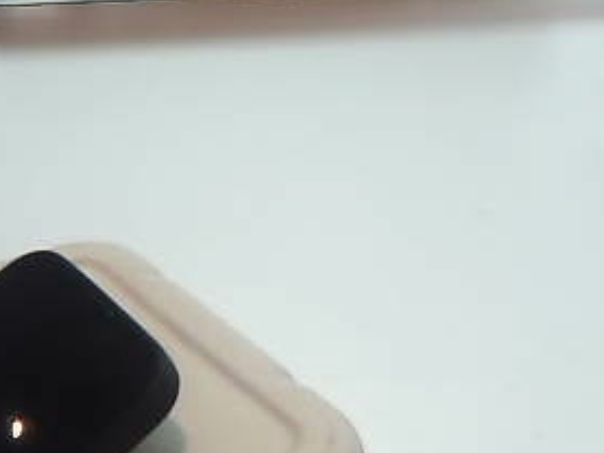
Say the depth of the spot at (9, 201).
47.8 centimeters.
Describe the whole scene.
A plain, whitish surface fills most of the view, with a blurry pinkish-brown strip along the top edge. In the lower left, a smooth black shape with rounded corners and a small bright reflection overlaps a beige object with a raised or grooved edge. The beige object may be part of the gripper, and nothing else stands out on the surface.
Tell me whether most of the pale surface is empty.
Yes, most of the pale surface is empty.
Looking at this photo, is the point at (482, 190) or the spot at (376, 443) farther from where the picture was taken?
The point at (482, 190).
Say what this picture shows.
It shows a mostly empty, pale surface with a beige object and a dark, rounded shape in the lower left corner.
